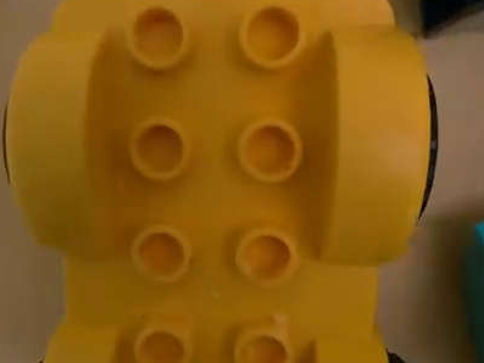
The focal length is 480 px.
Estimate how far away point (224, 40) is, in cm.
6.5
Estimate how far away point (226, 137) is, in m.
0.07
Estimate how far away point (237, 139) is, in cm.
6.7
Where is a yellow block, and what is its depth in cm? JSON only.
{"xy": [220, 143], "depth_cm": 6.7}
